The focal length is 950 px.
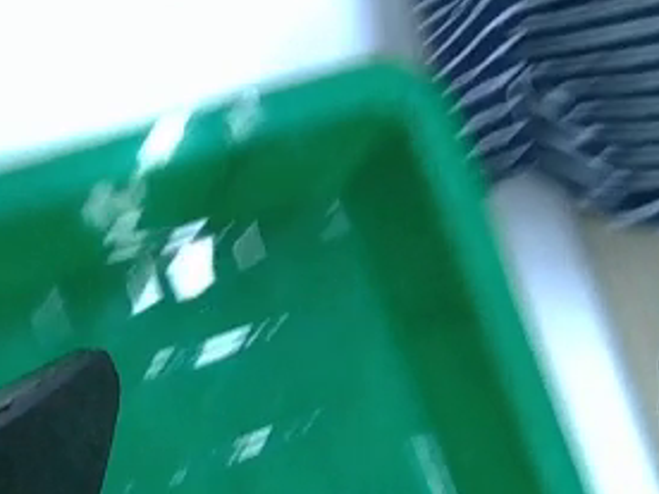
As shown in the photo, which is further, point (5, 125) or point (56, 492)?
point (5, 125)

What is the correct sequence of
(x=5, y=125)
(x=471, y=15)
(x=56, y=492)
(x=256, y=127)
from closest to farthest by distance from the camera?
(x=56, y=492) → (x=256, y=127) → (x=471, y=15) → (x=5, y=125)

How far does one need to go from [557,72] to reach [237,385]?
0.118 meters

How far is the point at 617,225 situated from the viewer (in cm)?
26.8

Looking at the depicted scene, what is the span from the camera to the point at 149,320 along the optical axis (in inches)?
10.04

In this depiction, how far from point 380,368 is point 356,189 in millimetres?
51

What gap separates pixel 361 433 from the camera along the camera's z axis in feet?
0.864

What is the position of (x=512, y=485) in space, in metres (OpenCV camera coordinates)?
(0.045, 0.059, 0.229)

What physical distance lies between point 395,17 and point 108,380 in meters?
0.176

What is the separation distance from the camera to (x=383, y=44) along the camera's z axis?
0.943 feet

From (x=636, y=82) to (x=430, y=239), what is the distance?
2.51 inches

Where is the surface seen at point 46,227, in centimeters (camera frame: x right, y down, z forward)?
(-6.0, -0.4, 20.9)

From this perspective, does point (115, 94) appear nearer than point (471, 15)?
No

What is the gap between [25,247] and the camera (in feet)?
0.709

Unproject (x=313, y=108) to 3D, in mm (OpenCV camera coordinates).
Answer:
(-3, -31, 214)

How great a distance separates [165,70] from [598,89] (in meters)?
0.120

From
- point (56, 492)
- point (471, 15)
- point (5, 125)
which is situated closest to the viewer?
point (56, 492)

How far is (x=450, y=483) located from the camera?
0.263 metres

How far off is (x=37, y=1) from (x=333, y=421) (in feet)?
0.462

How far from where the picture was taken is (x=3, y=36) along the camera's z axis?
26.1 centimetres

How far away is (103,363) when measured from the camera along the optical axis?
148mm

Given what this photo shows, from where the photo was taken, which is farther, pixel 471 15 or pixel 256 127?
pixel 471 15

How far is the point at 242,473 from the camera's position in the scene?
0.254 metres
